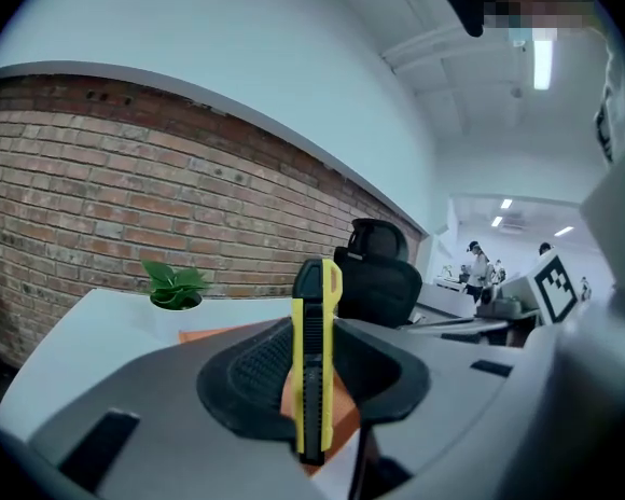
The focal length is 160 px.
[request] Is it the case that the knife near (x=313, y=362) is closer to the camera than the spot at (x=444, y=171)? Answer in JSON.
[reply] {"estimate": true}
